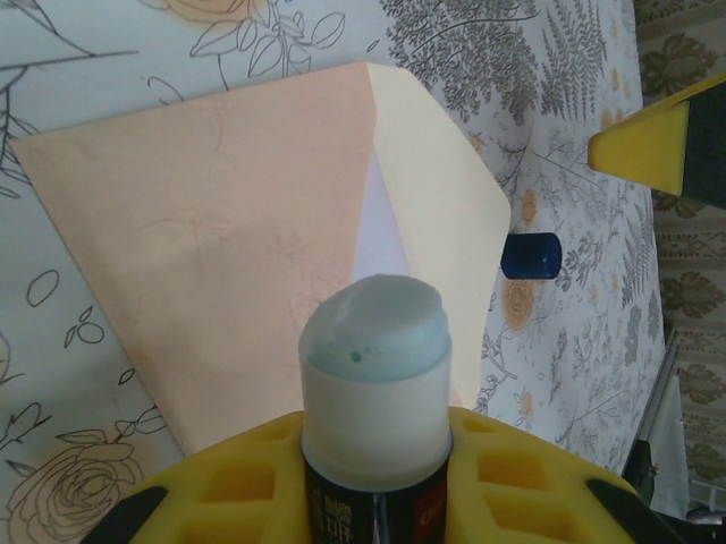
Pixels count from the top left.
Which has the lower depth value, the peach envelope near (216, 261) or the letter near (380, 227)?
=> The peach envelope.
Distance between the peach envelope near (216, 261) and the blue cap near (531, 255) please
=> About 16.7 cm.
I'd like to know the distance between the uncapped glue stick near (374, 374) and the spot at (545, 472).
=> About 3.5 cm.
